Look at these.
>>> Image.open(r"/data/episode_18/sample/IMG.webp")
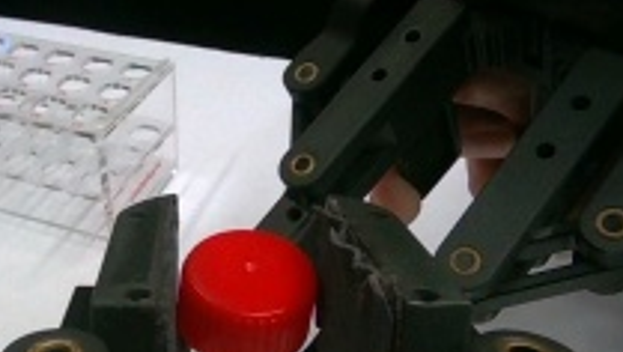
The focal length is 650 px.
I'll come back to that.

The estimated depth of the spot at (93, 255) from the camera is 0.322m.
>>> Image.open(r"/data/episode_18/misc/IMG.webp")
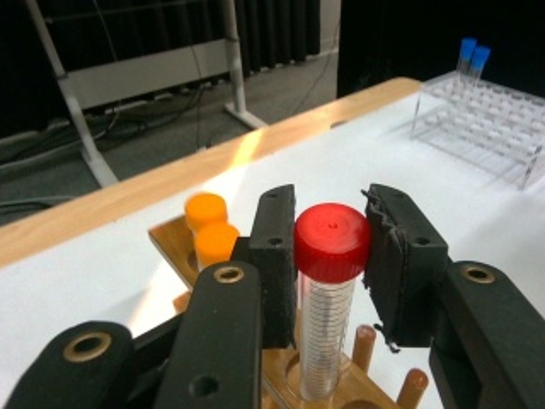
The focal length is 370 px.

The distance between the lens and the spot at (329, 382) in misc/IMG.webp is 0.137m.
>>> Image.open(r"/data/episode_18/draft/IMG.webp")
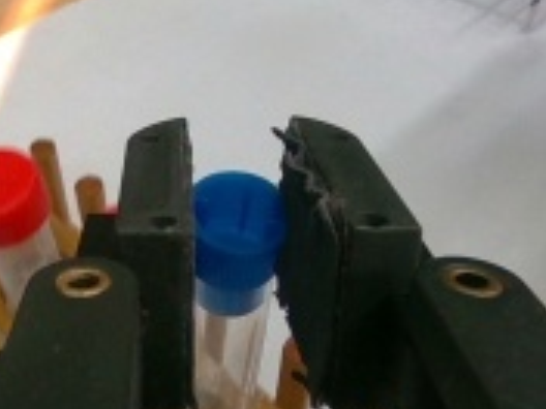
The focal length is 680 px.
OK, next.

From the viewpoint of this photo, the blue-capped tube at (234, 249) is 0.093m away.
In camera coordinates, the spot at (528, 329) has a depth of 0.070m.
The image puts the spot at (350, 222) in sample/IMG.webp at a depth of 0.092m.
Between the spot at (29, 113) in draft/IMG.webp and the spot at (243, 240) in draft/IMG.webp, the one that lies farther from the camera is the spot at (29, 113) in draft/IMG.webp.
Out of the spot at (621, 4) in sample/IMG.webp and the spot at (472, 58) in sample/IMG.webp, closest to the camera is the spot at (621, 4) in sample/IMG.webp.
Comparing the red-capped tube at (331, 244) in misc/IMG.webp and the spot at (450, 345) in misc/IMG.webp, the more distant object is the red-capped tube at (331, 244) in misc/IMG.webp.
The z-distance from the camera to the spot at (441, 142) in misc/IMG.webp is 0.467m.
